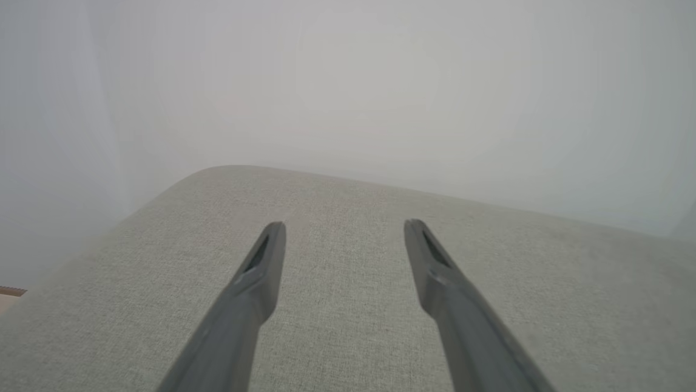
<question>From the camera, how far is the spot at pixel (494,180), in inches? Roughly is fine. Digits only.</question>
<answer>26</answer>
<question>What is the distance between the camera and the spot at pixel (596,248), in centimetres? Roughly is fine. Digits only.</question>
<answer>38</answer>
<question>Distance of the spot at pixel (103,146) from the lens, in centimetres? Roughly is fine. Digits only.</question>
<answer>67</answer>
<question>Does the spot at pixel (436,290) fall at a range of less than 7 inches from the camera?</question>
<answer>Yes</answer>
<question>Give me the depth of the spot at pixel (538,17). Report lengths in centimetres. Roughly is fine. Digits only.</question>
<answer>50</answer>
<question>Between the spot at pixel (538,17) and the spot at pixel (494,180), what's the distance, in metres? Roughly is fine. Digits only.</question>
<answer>0.32</answer>
